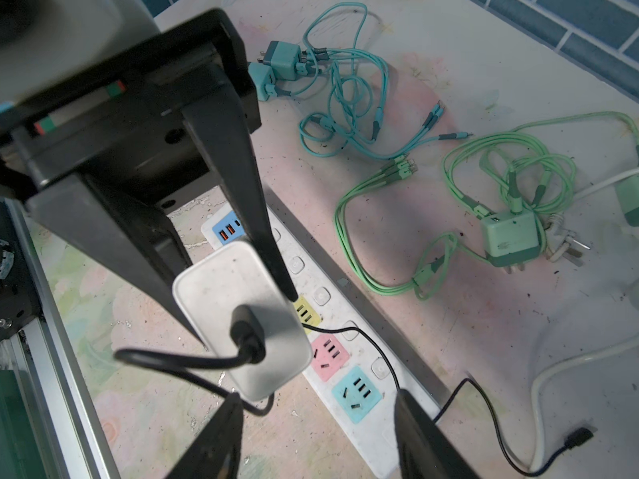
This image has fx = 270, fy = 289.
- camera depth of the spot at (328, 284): 28 centimeters
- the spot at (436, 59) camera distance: 39 centimeters
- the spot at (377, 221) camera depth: 33 centimeters
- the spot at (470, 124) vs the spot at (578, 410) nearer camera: the spot at (578, 410)
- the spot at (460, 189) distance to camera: 33 centimeters
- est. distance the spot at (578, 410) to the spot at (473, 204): 21 centimeters
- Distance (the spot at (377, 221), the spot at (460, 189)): 10 centimeters
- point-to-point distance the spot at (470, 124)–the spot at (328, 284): 27 centimeters
